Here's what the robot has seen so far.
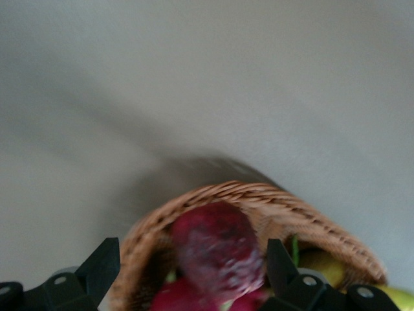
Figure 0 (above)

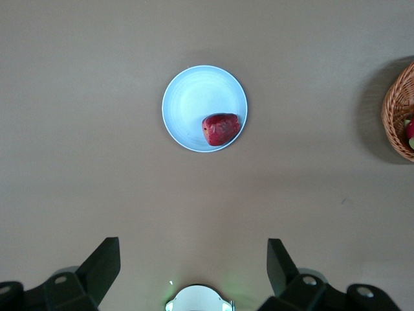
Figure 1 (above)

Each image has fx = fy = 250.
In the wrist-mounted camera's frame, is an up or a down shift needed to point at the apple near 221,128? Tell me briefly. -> Up, in the image.
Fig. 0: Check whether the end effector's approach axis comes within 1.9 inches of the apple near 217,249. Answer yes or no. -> yes
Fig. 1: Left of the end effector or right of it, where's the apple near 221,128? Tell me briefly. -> The apple near 221,128? right.
